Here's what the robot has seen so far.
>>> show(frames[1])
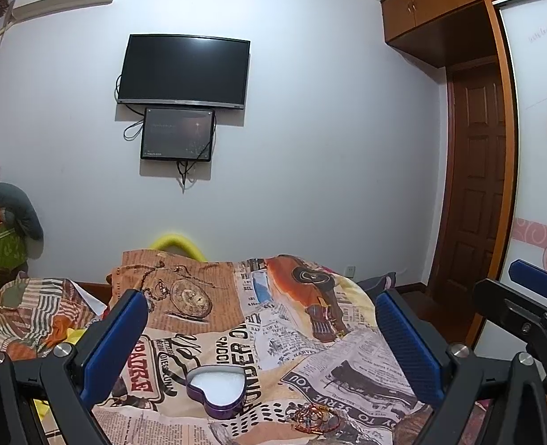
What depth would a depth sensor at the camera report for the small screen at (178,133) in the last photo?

Close to 137 centimeters.

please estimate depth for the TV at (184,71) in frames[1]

About 131 centimeters.

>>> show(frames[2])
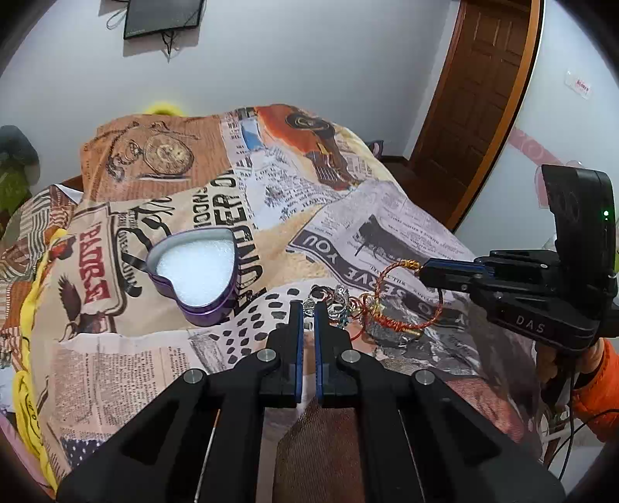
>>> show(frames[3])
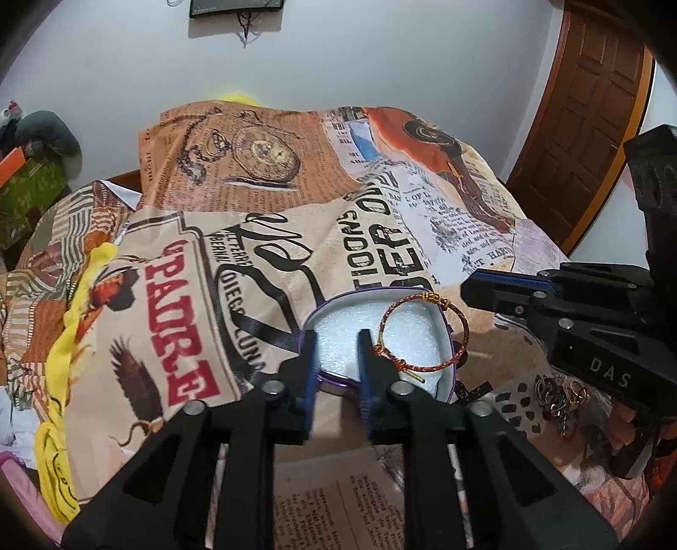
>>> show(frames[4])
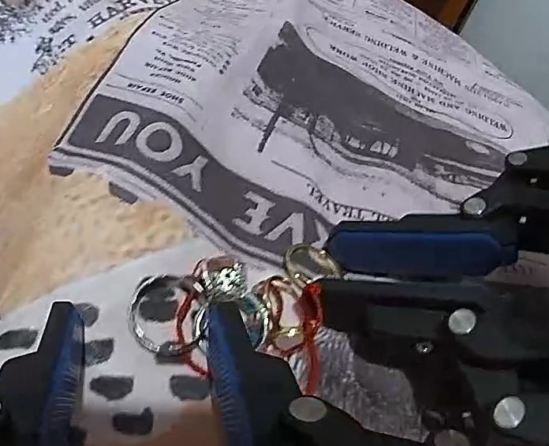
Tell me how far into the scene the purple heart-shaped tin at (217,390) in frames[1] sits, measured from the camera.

Looks like 37 centimeters.

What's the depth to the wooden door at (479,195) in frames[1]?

I'd say 163 centimeters.

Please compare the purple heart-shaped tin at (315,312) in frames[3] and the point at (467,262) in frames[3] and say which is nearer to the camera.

The purple heart-shaped tin at (315,312) in frames[3], I think.

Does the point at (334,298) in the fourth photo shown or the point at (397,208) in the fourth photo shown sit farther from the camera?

The point at (397,208) in the fourth photo shown, it's more distant.

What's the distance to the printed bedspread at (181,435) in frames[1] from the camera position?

27 centimeters or so.

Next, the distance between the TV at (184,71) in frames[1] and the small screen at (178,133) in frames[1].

37 centimeters or so.

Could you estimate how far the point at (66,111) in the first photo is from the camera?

Around 120 centimeters.

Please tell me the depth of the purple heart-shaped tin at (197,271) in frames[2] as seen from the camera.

It's about 22 centimeters away.

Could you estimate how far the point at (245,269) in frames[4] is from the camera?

Close to 15 centimeters.

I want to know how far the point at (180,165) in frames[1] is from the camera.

It's about 149 centimeters away.

